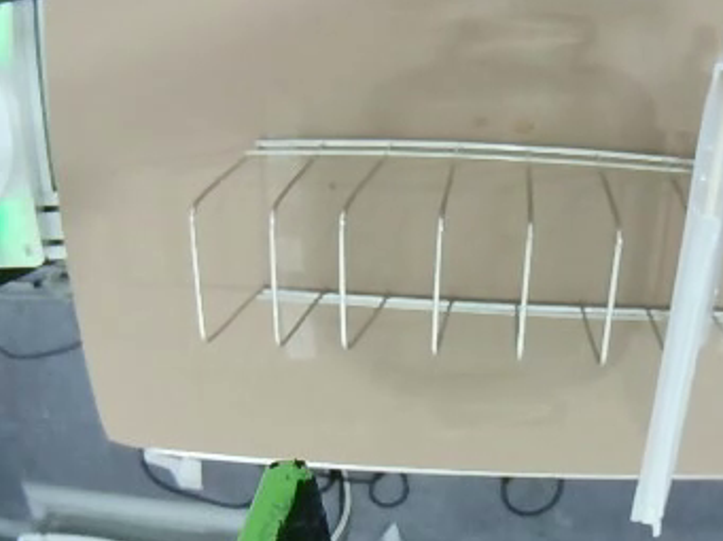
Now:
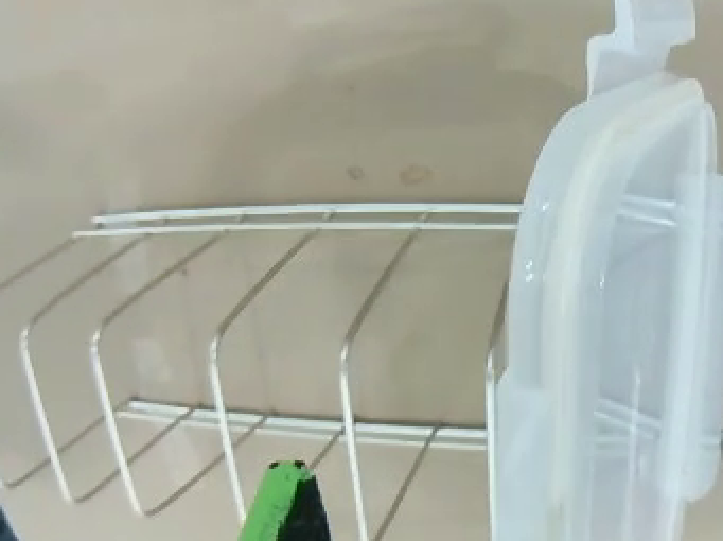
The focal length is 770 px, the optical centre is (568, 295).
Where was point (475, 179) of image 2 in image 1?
[565, 131]
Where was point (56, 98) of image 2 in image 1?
[227, 48]
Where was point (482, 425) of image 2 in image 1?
[550, 301]
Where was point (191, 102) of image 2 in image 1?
[355, 62]
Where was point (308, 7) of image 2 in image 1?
[456, 5]
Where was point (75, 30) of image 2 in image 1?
out of view
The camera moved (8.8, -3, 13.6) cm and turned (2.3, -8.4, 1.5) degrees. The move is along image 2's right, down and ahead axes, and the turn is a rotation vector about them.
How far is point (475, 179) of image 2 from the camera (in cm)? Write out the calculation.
Match in image 1: (565, 131)
Lens distortion: small
Corrected for the turn = (565, 131) rotated by (-2.3, 8.4, -1.5) degrees = (674, 160)
Parallax in x = 674 - 475 = 199 px
Pixels from centre = 674 - 568 = 106 px
Depth = (focal length * move right - pixels from centre * move ahead) / parallax = (770 * 8.8 - 106 * 13.6) / 199 = (6776 - 1441.6) / 199 = 5334.4 / 199 = 26.8 cm
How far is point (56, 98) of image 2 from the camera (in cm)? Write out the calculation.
Match in image 1: (227, 48)
Lens distortion: too large to triangulate
Depth: about 27.3 cm
